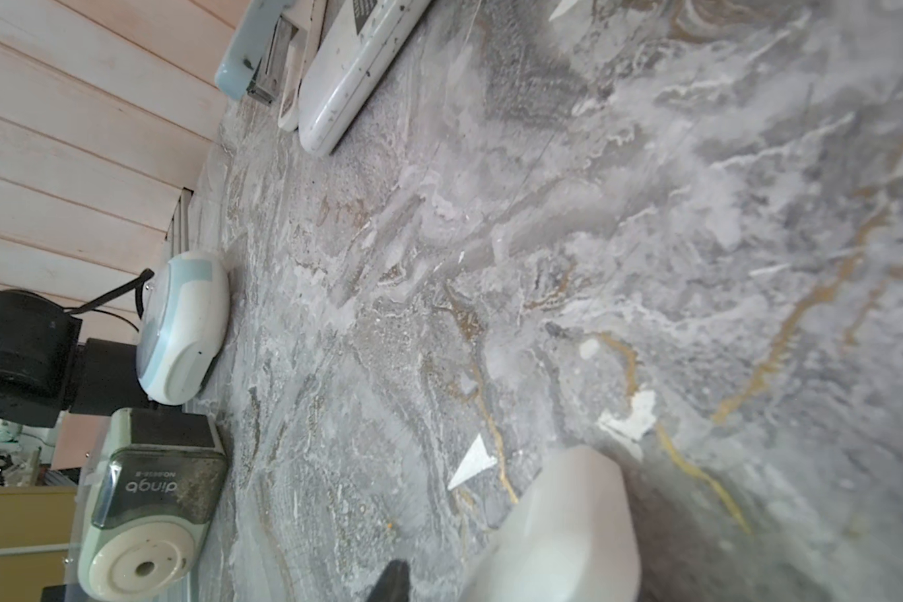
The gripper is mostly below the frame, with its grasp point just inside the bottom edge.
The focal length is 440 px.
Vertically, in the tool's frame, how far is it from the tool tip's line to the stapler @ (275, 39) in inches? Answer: Up 4.5 inches.
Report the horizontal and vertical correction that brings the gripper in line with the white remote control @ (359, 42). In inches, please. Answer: Left 2.0 inches, then up 4.2 inches.
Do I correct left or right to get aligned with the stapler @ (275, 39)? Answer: Left.
